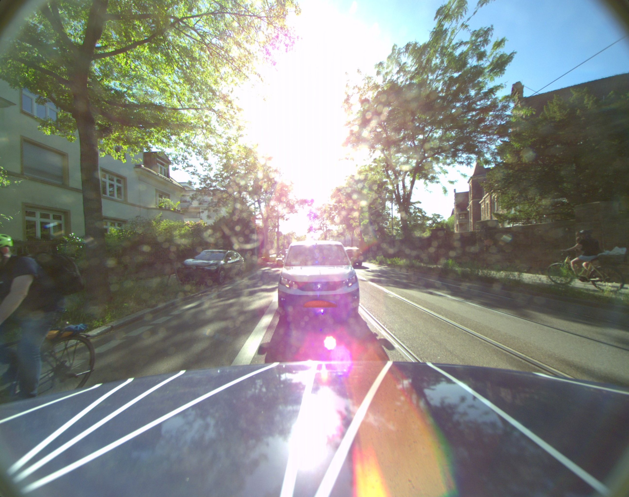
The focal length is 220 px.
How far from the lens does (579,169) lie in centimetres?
1094

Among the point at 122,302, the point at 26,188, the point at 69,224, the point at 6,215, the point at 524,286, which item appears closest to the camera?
the point at 122,302

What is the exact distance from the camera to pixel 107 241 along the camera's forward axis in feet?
40.5

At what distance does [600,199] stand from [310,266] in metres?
16.6

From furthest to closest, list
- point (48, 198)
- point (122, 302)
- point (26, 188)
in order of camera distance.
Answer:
point (48, 198), point (26, 188), point (122, 302)

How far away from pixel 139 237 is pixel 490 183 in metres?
21.9

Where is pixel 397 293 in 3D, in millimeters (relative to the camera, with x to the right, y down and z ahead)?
(3015, 1556, 8196)

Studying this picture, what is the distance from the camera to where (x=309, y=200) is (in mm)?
37230

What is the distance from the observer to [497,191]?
15.3 m

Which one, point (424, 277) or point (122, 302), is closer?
point (122, 302)

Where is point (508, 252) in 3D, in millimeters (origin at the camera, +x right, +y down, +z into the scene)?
(9854, 57, 11273)

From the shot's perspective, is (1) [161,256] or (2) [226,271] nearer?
(2) [226,271]

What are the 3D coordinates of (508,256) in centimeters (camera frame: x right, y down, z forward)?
(990, 29, 1135)

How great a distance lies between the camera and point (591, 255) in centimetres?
659

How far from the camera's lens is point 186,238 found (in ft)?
61.4

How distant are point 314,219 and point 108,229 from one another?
61.8 meters

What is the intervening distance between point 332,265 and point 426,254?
1559 cm

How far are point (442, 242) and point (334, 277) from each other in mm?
15118

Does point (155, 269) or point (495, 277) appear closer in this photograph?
point (495, 277)

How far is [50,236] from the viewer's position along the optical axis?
13.2 m

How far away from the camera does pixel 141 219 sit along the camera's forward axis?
17.7 metres

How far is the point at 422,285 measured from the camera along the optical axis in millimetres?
9765

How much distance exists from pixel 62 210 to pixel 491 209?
186 feet
